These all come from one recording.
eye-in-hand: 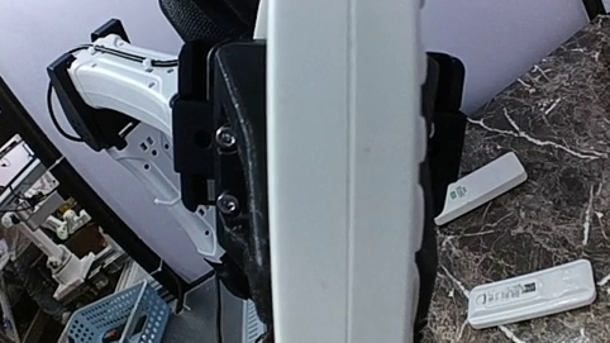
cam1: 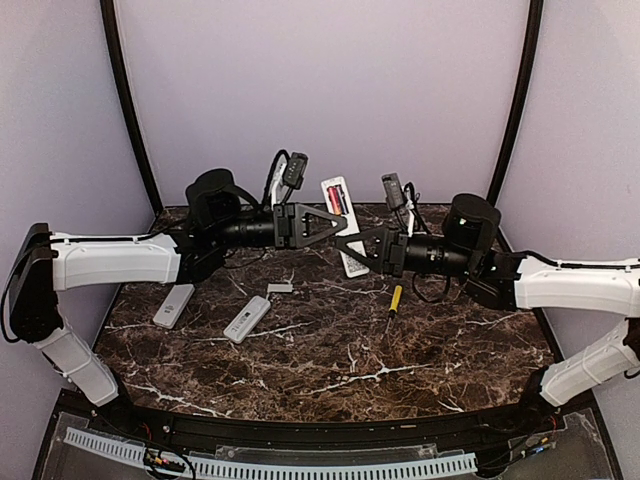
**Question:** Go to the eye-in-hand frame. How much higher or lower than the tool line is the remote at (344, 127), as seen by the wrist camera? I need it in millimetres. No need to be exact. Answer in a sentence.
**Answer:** Nudge it 63 millimeters up.

